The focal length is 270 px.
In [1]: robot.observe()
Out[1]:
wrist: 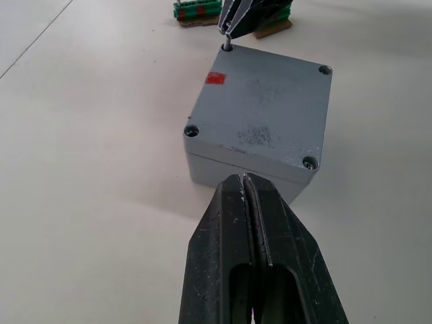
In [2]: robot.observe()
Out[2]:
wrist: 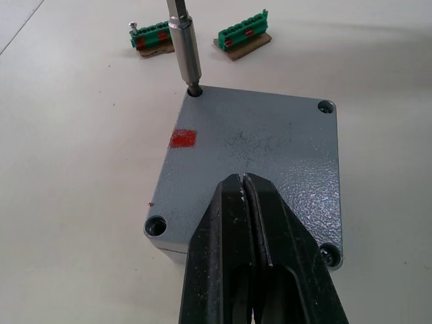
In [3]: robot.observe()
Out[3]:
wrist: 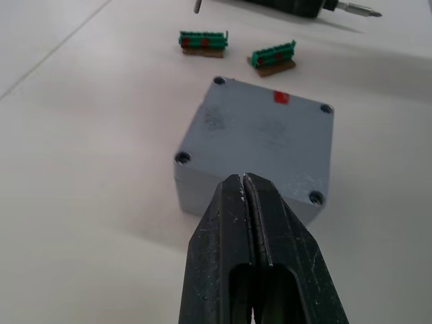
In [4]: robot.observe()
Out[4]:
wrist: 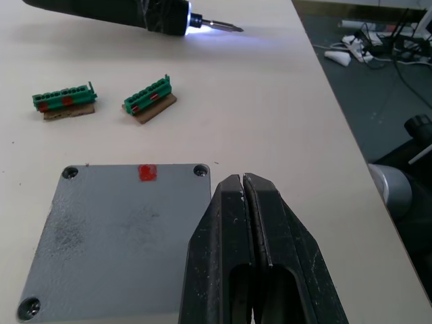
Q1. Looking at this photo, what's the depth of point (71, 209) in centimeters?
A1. 11.2 centimeters or so.

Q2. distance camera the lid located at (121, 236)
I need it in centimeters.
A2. That's 10.7 centimeters.

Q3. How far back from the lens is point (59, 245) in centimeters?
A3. Roughly 10.3 centimeters from the viewpoint.

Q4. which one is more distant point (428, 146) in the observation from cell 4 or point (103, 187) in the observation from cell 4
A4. Farther: point (428, 146) in the observation from cell 4

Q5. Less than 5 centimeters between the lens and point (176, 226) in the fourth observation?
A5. nope

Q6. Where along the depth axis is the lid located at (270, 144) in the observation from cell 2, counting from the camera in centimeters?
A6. Looks like 10.4 centimeters.

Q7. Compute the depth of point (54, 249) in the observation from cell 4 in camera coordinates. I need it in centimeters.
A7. The camera is 10.2 centimeters from point (54, 249) in the observation from cell 4.

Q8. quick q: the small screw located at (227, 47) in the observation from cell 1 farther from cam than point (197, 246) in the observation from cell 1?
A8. yep

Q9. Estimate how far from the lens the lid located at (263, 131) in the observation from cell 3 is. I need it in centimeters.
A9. Depth: 13.4 centimeters.

